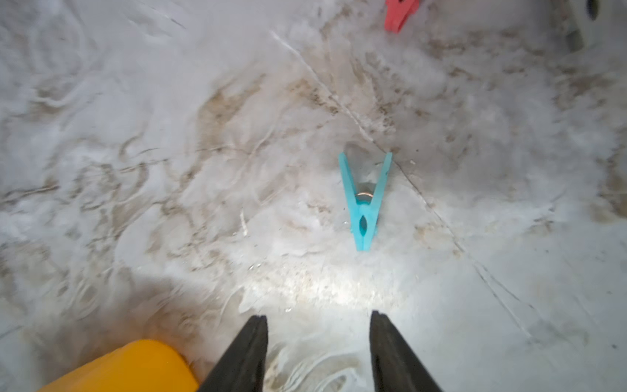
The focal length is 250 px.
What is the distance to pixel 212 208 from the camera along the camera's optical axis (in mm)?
185

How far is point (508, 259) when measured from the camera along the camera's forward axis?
0.14 meters

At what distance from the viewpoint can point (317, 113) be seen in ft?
0.49

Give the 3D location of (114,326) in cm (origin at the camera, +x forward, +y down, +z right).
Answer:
(23.9, 11.2, -18.5)

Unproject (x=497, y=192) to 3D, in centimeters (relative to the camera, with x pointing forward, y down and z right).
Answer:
(13.3, -0.2, 10.1)

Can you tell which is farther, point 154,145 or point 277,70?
point 154,145

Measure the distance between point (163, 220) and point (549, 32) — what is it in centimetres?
26.3

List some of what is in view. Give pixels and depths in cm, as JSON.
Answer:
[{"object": "loose teal clothespin", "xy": [366, 199], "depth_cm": 15.1}]

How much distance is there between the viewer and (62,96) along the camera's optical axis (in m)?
0.20

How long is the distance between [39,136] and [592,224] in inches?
15.55

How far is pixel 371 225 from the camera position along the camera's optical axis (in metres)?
0.14

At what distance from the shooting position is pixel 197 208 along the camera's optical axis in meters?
0.19

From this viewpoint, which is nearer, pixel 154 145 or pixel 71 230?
pixel 154 145

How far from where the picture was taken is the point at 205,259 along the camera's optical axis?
19.6 centimetres

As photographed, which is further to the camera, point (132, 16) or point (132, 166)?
point (132, 166)

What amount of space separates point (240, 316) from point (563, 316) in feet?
0.68

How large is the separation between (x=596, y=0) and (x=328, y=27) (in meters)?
0.12

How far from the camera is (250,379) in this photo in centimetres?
8.0
